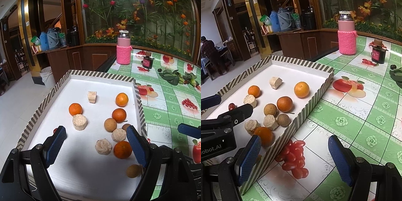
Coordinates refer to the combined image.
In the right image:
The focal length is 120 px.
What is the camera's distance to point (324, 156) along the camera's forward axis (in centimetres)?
15.5

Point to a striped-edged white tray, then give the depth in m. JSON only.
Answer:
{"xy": [306, 108], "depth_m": 0.194}

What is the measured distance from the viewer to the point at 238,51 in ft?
10.044

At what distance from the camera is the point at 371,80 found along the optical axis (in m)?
0.280

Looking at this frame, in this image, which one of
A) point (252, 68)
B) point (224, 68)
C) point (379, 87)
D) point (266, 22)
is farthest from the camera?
point (224, 68)

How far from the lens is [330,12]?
1060mm

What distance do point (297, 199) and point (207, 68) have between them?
12.541 ft

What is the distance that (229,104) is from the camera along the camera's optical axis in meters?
0.230

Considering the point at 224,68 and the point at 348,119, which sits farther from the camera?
the point at 224,68

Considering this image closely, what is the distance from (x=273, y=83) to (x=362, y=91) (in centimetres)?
21.4

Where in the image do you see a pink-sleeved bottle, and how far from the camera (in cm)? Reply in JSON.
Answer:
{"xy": [347, 40], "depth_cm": 38.7}

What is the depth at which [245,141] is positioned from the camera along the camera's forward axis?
0.601 ft

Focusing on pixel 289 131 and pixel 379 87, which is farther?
pixel 379 87

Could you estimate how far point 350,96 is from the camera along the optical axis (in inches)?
9.60

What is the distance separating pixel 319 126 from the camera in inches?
7.76

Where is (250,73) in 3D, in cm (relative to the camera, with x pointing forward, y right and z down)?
(31.8, -15.1, -8.2)

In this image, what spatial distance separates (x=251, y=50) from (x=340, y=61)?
4428 millimetres

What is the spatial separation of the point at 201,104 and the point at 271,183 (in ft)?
0.536

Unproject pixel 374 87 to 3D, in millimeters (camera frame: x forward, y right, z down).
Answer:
(259, 188, -36)

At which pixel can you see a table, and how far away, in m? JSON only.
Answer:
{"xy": [376, 119], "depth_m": 0.186}
